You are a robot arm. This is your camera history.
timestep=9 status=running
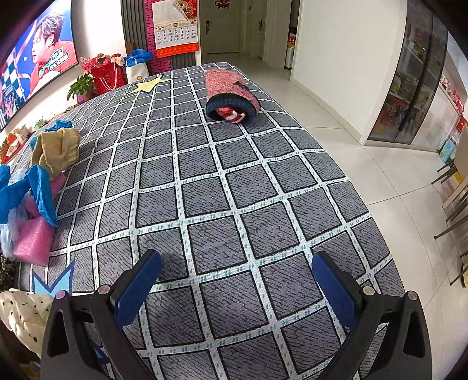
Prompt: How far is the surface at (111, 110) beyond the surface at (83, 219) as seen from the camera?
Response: ~0.137m

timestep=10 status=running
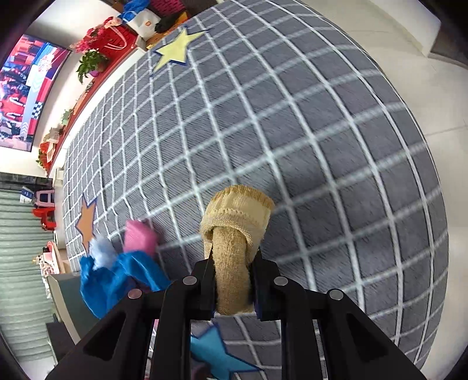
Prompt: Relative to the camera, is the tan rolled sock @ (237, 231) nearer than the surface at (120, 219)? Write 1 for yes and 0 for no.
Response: 1

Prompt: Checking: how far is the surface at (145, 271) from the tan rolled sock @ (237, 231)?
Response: ~0.120m

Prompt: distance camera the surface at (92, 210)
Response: ~0.273m

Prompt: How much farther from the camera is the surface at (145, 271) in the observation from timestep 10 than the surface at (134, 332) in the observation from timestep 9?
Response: 0.071m

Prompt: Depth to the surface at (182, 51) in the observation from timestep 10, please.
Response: ~0.205m

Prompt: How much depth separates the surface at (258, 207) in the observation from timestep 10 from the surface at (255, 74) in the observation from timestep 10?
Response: ~0.059m

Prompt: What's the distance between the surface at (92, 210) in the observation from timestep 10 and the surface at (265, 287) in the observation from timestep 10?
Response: ~0.357m

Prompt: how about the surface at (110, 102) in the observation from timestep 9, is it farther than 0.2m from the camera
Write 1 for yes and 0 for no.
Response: 1

